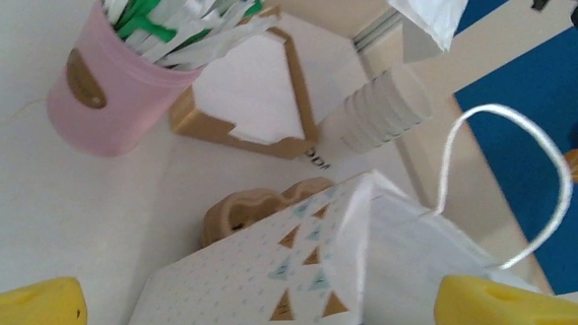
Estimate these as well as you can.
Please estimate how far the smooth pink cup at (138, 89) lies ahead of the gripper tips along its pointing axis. Looks like 24.8 centimetres.
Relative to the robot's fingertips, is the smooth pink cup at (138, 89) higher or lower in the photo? In the photo, the smooth pink cup at (138, 89) appears higher than the robot's fingertips.
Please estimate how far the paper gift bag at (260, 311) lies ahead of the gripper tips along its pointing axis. Looks like 7.9 centimetres.
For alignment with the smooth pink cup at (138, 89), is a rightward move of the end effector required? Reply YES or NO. NO
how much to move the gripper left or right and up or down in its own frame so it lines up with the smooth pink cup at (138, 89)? Shift 9.8 centimetres left and 2.8 centimetres down.
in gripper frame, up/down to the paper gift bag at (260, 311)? Jog 9.3 centimetres down.
